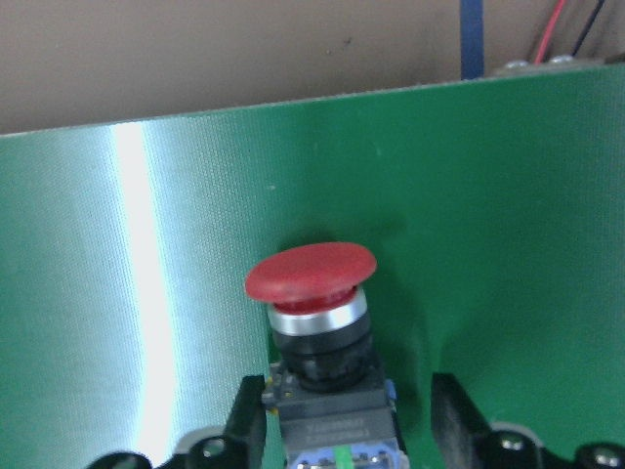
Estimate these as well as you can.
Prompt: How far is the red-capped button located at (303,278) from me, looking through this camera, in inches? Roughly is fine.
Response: The red-capped button located at (303,278) sits about 5in away.

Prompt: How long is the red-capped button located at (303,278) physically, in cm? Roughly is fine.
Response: Looks like 4cm.

